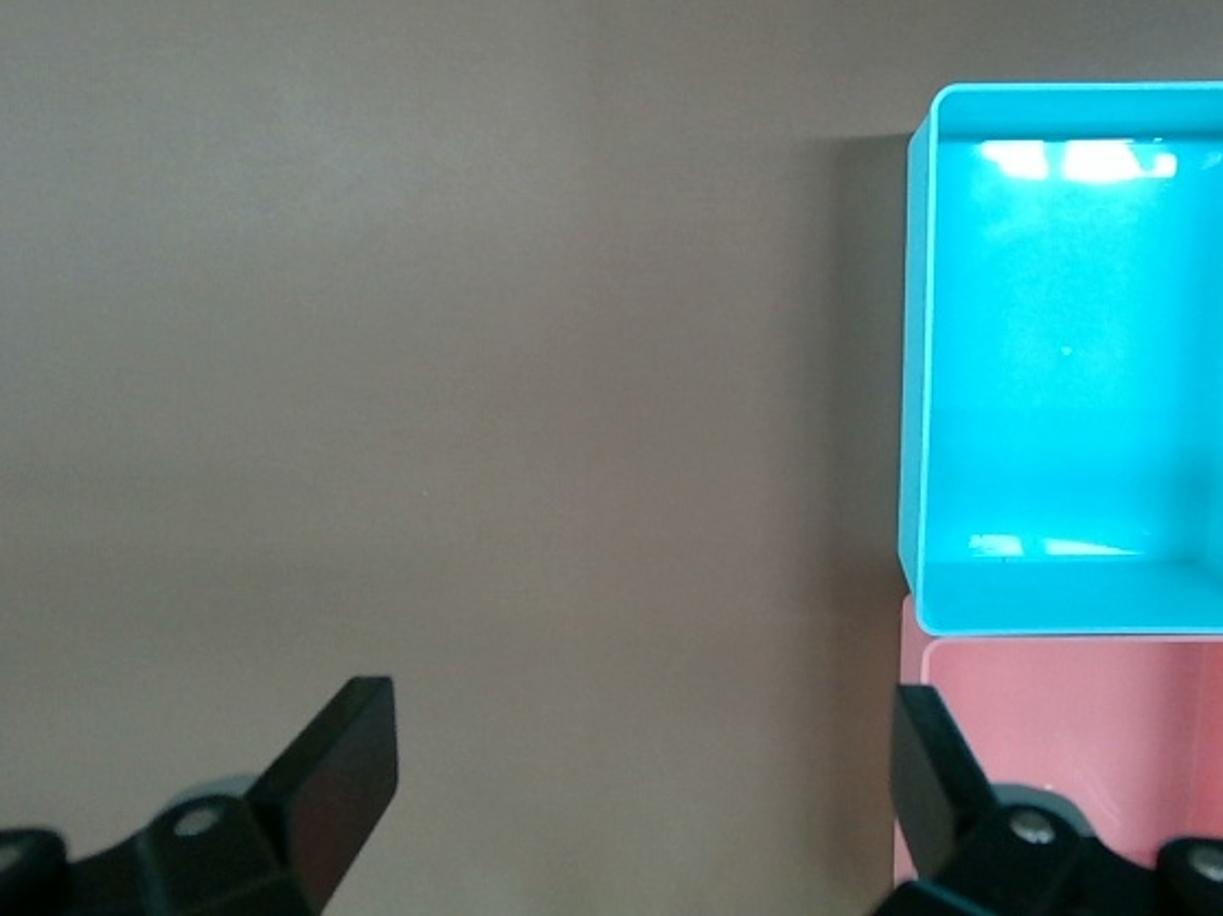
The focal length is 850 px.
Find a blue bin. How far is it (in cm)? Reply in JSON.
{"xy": [1132, 248], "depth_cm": 57.5}
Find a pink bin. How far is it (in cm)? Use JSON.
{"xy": [1171, 739], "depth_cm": 62.2}
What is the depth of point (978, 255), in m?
0.58
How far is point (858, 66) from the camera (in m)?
0.56
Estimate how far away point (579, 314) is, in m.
0.58
